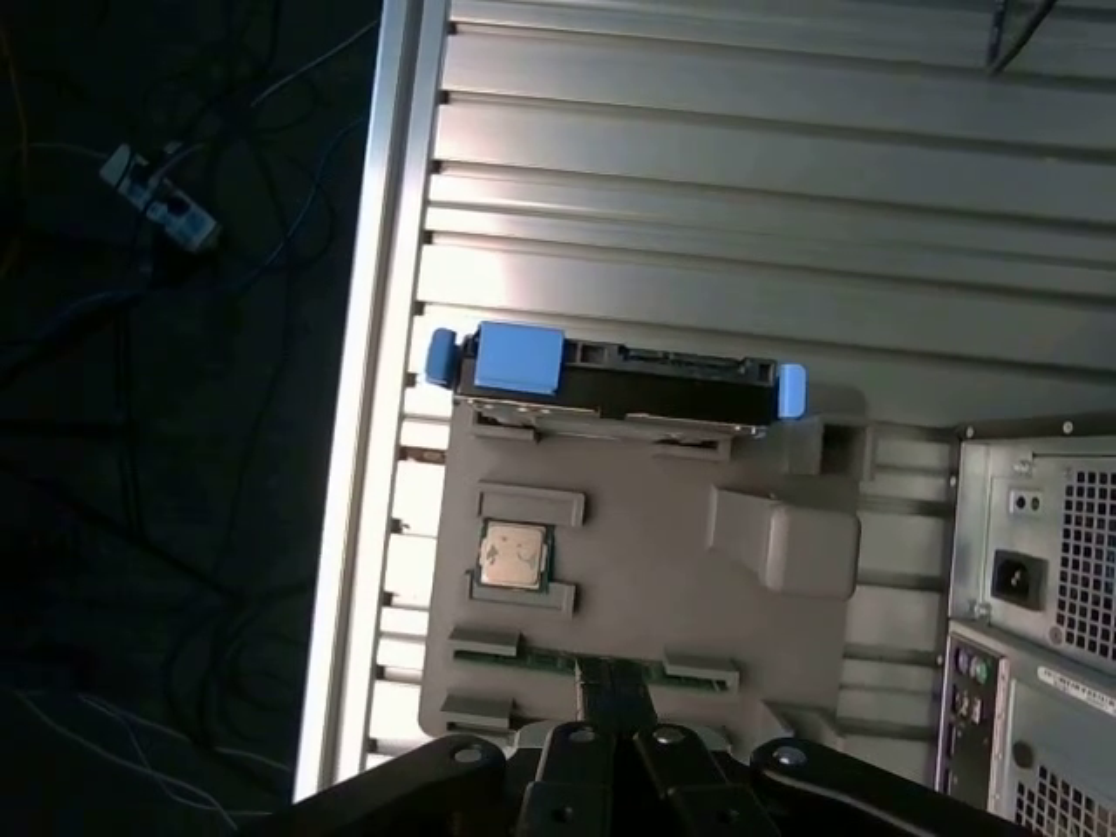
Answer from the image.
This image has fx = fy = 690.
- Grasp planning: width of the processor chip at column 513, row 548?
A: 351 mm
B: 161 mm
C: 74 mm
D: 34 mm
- D
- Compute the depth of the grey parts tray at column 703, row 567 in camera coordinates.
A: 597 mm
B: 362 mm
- B
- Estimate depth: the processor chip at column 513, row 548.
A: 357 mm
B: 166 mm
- A
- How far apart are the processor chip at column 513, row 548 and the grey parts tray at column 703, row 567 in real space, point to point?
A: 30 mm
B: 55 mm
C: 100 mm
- C
